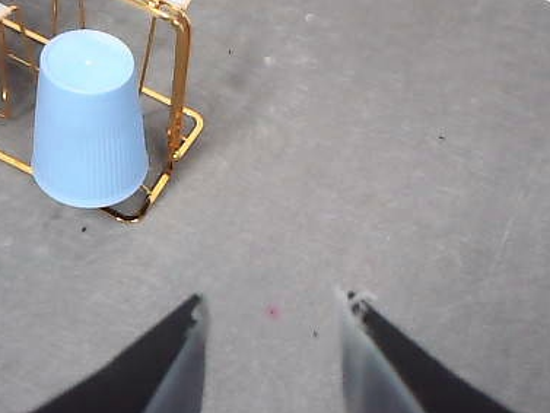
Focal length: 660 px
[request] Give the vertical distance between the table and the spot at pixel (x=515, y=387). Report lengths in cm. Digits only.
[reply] 0.0
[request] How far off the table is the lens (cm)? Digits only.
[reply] 46.2
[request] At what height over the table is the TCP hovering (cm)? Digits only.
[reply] 34.7
